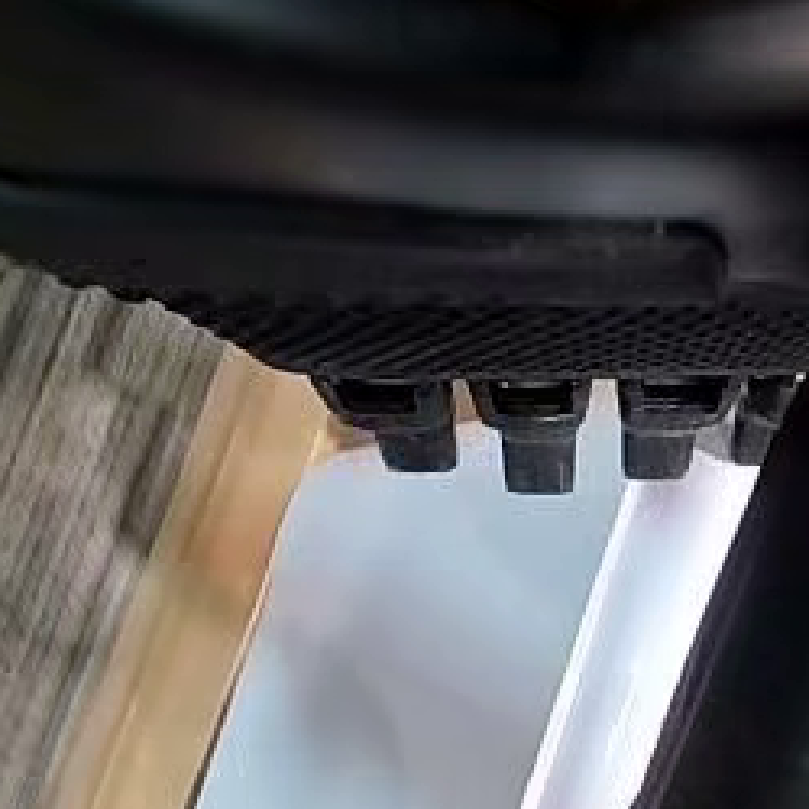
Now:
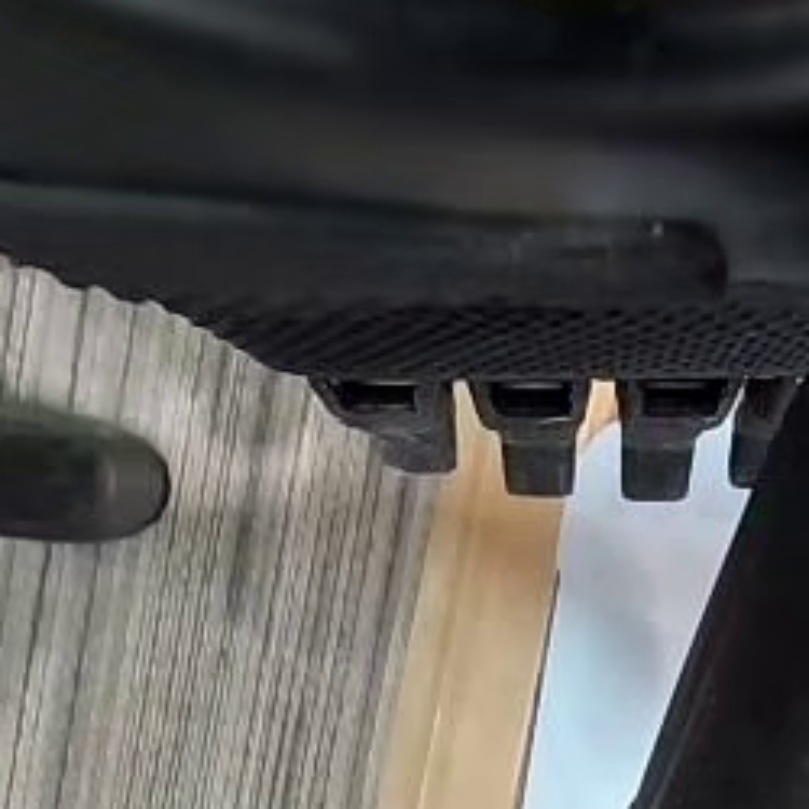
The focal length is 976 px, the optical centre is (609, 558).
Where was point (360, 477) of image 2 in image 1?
[89, 461]
